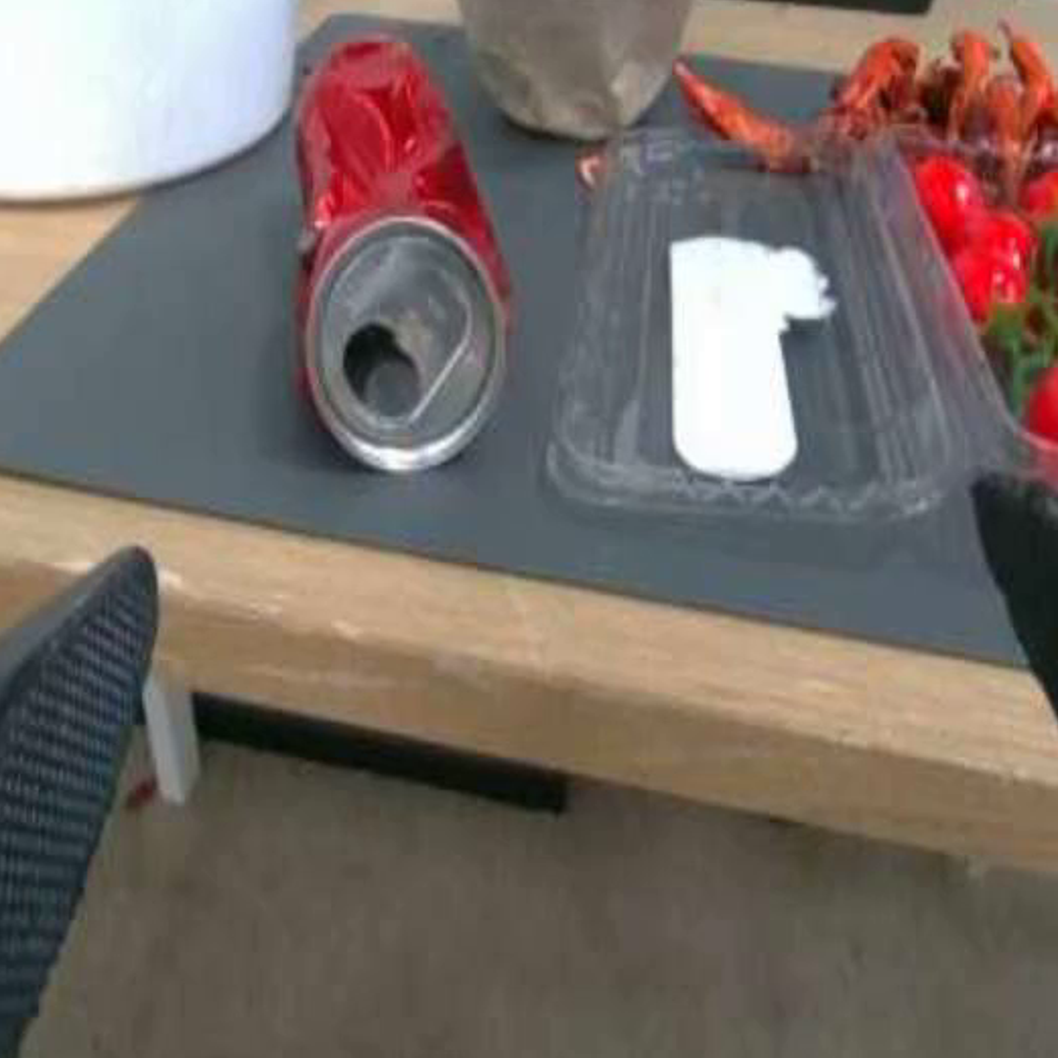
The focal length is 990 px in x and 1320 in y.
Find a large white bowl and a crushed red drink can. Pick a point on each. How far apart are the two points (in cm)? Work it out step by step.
Large white bowl: at (47, 5), depth ≈ 34.9 cm
Crushed red drink can: at (407, 289), depth ≈ 25.9 cm
Difference across the image ≈ 15.9 cm
Depth difference = 34.9 - 25.9 = 9.0 cm
Total distance = sqrt(difference across the image^2 + depth difference^2) = sqrt(15.9^2 + 9.0^2) = 18.3 cm
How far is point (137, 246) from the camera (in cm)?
36.8
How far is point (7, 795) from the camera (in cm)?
8.8
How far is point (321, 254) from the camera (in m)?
0.261
